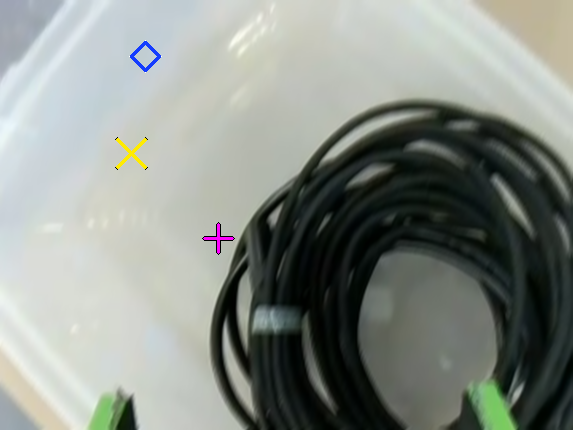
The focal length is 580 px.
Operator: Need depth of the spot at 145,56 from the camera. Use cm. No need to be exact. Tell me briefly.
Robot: The z-distance from the camera to the spot at 145,56 is 26 cm.
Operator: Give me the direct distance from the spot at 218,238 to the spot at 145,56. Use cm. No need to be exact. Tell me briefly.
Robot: The distance separating the spot at 218,238 and the spot at 145,56 is roughly 10 cm.
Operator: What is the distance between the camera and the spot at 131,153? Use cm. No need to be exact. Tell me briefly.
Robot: The depth of the spot at 131,153 is 30 cm.
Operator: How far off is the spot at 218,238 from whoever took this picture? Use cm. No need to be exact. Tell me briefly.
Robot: From the viewpoint of this photo, the spot at 218,238 is 31 cm away.
